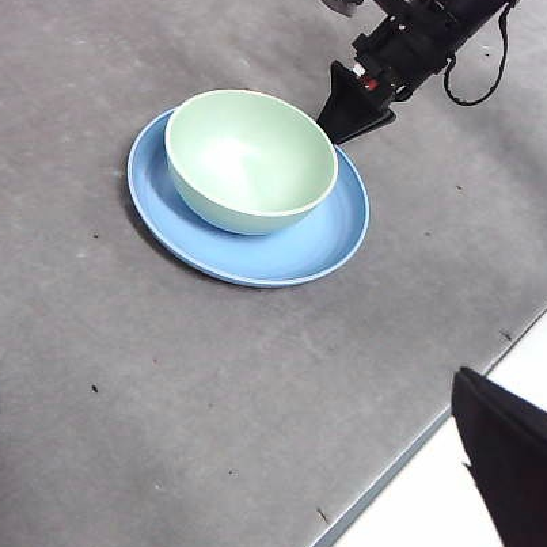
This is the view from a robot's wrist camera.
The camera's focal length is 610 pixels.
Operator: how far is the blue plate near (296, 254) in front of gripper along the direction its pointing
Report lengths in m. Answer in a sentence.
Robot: The remaining forward travel before the fingers are even with the blue plate near (296, 254) is 0.340 metres.
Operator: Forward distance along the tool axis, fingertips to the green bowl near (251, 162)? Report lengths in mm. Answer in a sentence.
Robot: The gripper's remaining advance to be level with the green bowl near (251, 162) is 414 millimetres.
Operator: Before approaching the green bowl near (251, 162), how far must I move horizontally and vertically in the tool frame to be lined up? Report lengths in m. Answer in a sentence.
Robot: In gripper coordinates, pointing the fingers straight at the green bowl near (251, 162) calls for a shift of 0.020 metres to the right and 0.051 metres down.
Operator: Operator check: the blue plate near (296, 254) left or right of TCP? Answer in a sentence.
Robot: To grasp the blue plate near (296, 254), the jaws have to slide right.
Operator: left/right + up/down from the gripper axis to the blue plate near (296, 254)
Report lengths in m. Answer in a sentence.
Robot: The in-plane displacement from the gripper axis to the blue plate near (296, 254) amounts to 0.053 metres to the right and 0.107 metres down.
